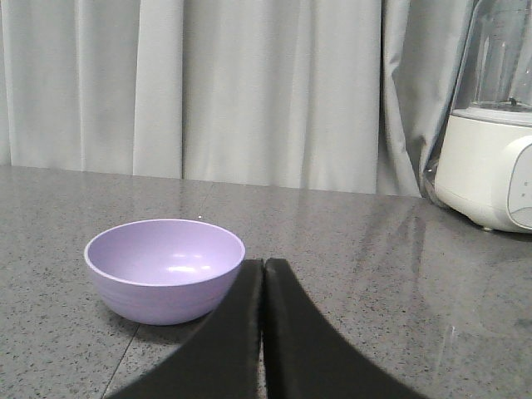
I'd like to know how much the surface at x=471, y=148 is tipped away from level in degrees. 89 deg
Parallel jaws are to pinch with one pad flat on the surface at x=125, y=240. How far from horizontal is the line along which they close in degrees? 26 deg
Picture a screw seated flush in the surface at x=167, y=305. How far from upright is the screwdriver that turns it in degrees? 72 deg
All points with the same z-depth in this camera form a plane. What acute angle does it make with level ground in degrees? 73 deg
